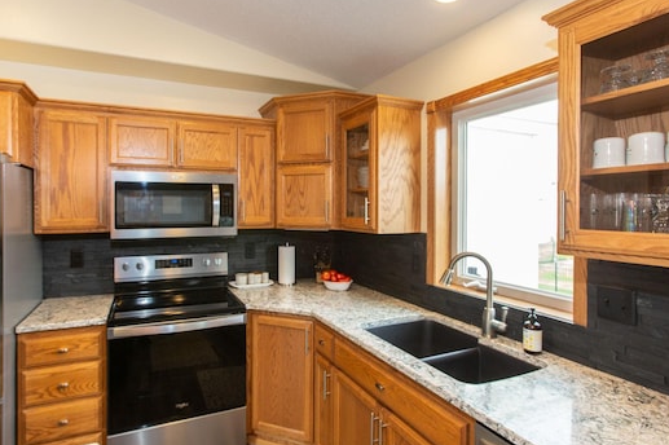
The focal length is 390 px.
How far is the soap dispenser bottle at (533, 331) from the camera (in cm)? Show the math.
Endpoints: (533, 308), (531, 354)
Physical size: about 18.6 cm
Size in the image = sqrt((533 - 531)^2 + (354 - 308)^2) = 46 px
Distance = focal length * physical size / size in the image = 390 * 18.6 / 46 = 157.7 cm
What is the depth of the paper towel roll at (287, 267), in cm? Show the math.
Endpoints: (286, 242), (286, 286)
Physical size: about 32.5 cm
Size in the image = 286 - 242 = 44 px
Distance = focal length * physical size / size in the image = 390 * 32.5 / 44 = 288.1 cm
